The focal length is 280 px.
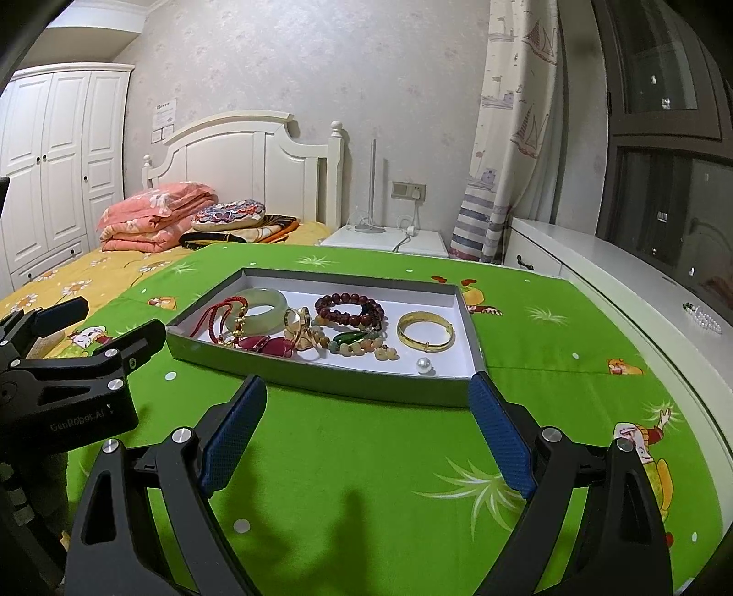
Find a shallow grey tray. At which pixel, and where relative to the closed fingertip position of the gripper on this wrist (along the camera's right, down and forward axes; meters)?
(348, 278), offset (-0.026, -0.068, 0.224)

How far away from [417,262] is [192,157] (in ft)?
5.650

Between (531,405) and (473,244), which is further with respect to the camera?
(473,244)

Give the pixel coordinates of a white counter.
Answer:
[642, 284]

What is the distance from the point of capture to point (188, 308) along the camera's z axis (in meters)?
0.260

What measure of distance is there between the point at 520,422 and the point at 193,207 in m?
1.669

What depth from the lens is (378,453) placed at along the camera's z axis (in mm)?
170

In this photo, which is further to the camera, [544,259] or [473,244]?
[473,244]

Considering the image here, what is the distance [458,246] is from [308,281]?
0.910 metres

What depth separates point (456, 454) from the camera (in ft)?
0.551

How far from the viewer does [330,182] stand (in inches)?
53.60

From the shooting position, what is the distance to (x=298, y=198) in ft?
4.684

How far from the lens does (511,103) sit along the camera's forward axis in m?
0.815

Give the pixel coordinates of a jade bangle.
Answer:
[272,300]

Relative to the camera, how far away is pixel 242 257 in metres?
0.502

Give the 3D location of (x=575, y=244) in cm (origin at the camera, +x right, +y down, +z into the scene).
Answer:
(50.9, -14.4, 55.1)

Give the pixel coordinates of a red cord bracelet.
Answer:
[220, 317]

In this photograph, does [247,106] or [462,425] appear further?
[247,106]

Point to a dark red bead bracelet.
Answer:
(348, 310)

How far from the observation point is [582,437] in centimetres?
16.2

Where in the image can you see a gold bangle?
(426, 337)

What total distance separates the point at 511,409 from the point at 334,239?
1203mm

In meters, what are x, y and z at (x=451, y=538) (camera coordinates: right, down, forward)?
(0.046, 0.132, 0.113)
